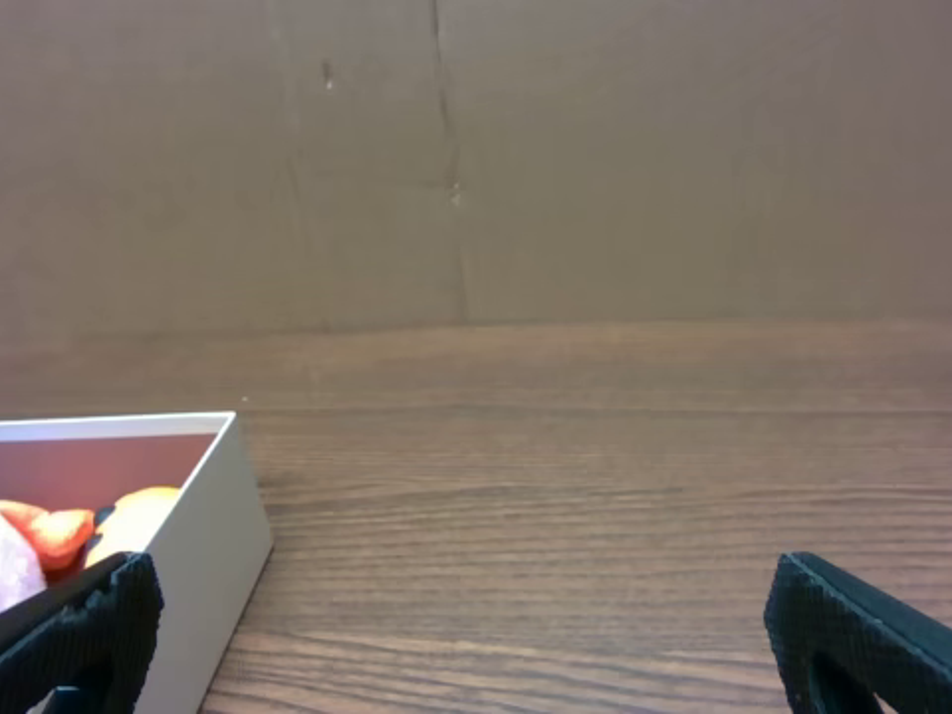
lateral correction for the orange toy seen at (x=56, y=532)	left: 9 inches
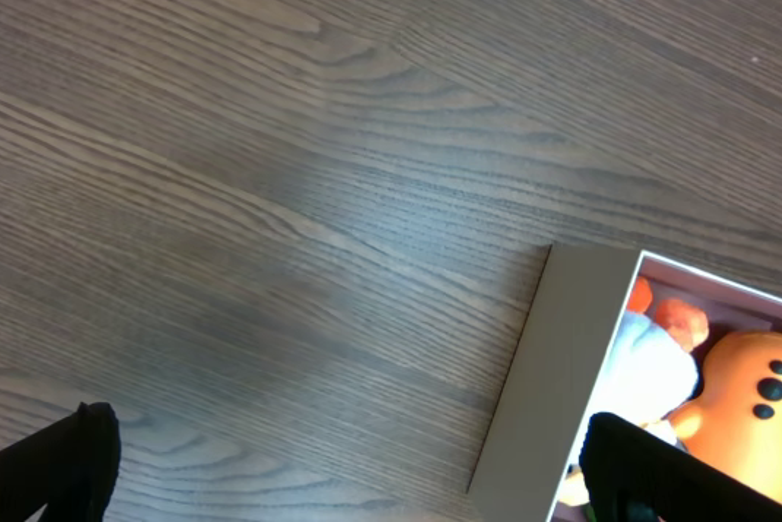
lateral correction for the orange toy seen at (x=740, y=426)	right: 10 inches
